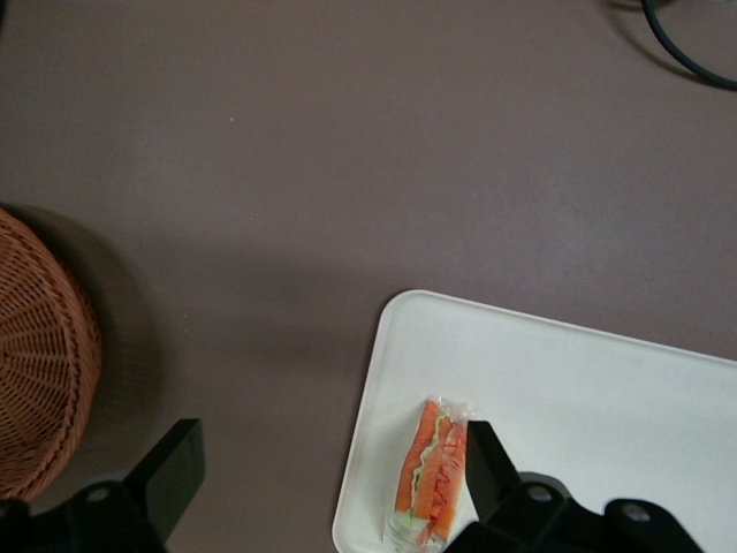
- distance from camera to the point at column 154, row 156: 402 mm
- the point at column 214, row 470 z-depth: 426 mm
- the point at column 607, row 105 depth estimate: 373 mm
